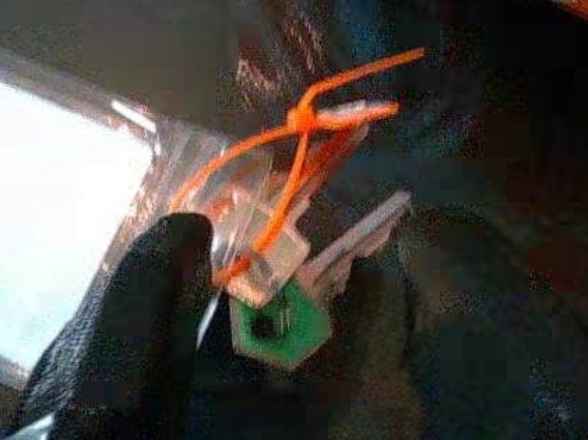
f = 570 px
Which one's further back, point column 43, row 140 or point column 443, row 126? Point column 443, row 126 is deeper.
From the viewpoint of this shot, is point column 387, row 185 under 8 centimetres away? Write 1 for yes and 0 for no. 0
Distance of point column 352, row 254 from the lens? Estimated at 12.7 centimetres.
